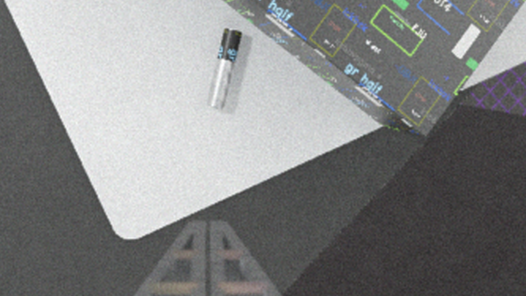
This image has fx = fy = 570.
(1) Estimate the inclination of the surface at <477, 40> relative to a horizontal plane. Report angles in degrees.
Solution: 0
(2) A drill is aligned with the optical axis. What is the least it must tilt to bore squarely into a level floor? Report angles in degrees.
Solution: 18
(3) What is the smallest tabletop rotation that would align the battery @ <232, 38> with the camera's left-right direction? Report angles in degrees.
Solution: 76
